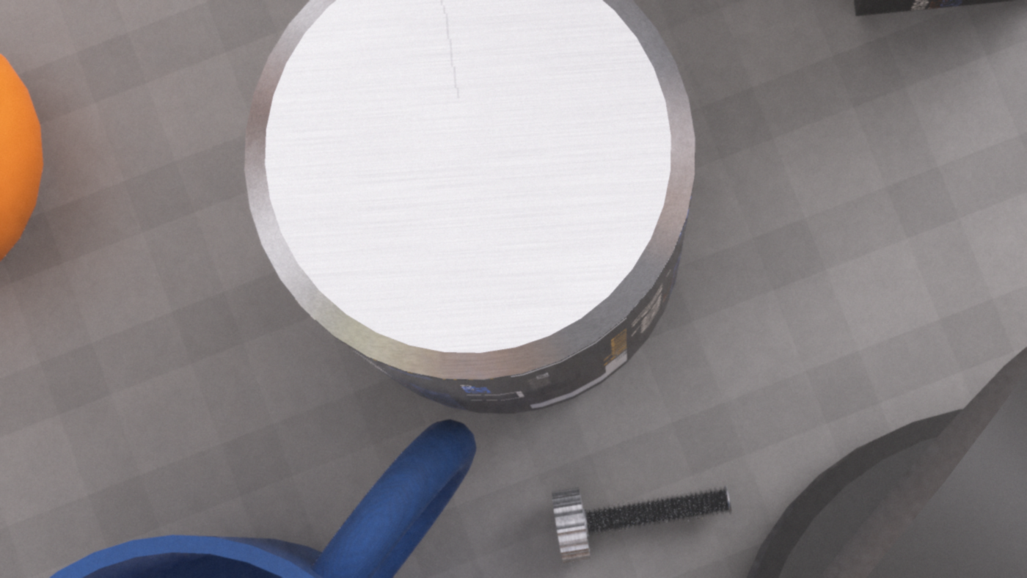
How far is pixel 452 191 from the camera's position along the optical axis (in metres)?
0.404

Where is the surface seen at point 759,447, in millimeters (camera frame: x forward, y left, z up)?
(507, -50, -32)

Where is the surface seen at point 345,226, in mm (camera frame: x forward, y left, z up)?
(405, 27, 10)

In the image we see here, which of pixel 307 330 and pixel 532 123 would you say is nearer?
pixel 532 123

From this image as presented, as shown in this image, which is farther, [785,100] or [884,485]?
[785,100]

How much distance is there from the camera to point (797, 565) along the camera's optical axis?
1.542 ft

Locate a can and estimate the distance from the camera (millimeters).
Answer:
(475,188), 404 millimeters

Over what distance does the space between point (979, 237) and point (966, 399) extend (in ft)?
0.109

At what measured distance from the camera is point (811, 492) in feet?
1.558

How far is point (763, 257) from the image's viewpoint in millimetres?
511

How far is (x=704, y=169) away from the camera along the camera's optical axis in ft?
1.686

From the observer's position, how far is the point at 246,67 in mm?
520

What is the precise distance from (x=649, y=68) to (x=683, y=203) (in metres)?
0.023

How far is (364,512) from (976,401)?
109mm

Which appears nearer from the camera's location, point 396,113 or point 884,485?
point 396,113

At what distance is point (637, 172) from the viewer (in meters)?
0.403

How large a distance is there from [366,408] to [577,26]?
0.432ft

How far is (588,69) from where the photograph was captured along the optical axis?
0.406 m
